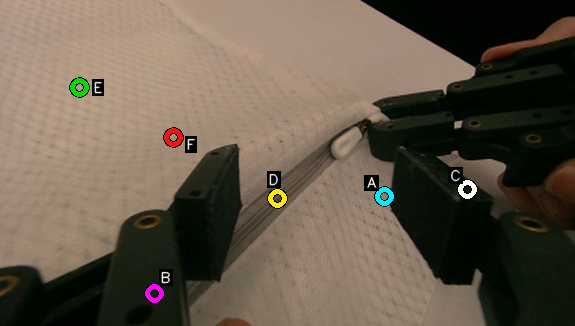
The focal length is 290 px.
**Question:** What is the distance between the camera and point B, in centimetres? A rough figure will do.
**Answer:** Around 5 cm.

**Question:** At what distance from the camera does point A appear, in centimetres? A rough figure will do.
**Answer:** That's 19 cm.

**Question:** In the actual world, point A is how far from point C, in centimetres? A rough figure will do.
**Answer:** About 11 cm apart.

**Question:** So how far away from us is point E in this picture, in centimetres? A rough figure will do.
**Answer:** I'd estimate 18 cm.

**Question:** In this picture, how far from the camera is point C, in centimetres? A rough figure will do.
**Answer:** The depth is 7 cm.

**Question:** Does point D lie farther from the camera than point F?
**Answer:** No

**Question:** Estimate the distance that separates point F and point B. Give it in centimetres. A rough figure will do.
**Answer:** Estimated: 14 cm.

